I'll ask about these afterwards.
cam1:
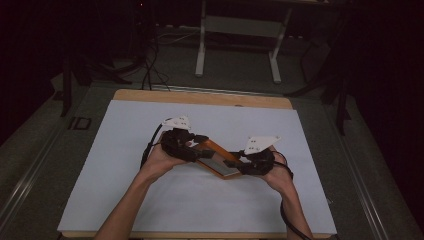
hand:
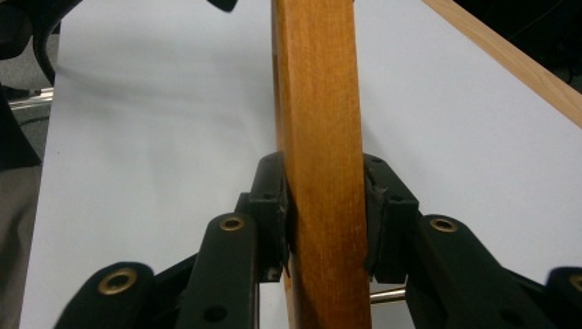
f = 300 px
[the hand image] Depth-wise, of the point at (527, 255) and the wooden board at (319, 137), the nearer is the wooden board at (319, 137).
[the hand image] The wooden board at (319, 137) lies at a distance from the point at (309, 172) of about 1.0 centimeters.
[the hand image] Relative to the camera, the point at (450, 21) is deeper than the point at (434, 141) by 18.2 centimeters.
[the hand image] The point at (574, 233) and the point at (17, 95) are 163.2 centimeters apart.
